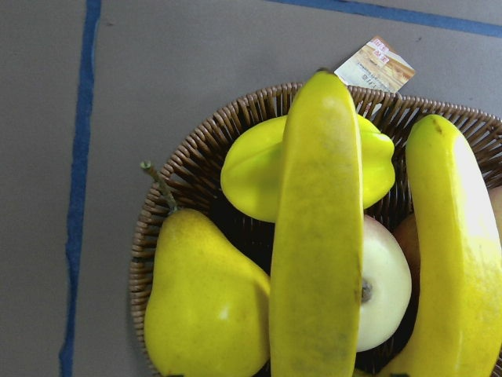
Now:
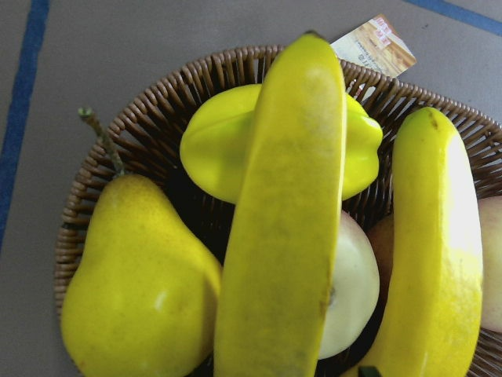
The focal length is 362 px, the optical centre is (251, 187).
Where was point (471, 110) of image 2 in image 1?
[471, 110]
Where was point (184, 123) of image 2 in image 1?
[220, 159]
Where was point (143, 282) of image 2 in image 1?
[210, 298]
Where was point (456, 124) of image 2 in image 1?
[459, 125]
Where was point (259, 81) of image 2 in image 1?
[278, 114]
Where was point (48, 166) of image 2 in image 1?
[108, 211]
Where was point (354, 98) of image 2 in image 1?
[364, 116]
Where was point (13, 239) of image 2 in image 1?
[87, 277]
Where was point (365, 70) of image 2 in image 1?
[370, 90]
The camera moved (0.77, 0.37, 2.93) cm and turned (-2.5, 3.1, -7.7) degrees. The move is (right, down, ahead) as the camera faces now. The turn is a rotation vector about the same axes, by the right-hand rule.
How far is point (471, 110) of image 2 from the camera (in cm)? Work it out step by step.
Same point in image 1: (471, 110)
Lens distortion: small
Without the rotation = (471, 110) rotated by (2.5, -3.1, 7.7) degrees = (456, 124)
Shift in x = 456 - 471 = -15 px
Pixels from centre = 456 - 251 = 205 px
Depth = (focal length × move right - pixels from centre × move ahead) / shift = (362 × 0.77 - 205 × 2.93) / (-15) = (278.74 - 600.65) / (-15) = -321.91 / (-15) = 21.5 cm
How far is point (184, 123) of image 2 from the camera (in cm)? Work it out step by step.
Same point in image 1: (220, 159)
Lens distortion: small
Without the rotation = (220, 159) rotated by (2.5, -3.1, 7.7) degrees = (205, 138)
Shift in x = 205 - 184 = 21 px
Pixels from centre = 205 - 251 = -46 px
Depth = (focal length × move right - pixels from centre × move ahead) / shift = (362 × 0.77 - (-46) × 2.93) / 21 = (278.74 - (-134.78)) / 21 = 413.52 / 21 = 19.7 cm
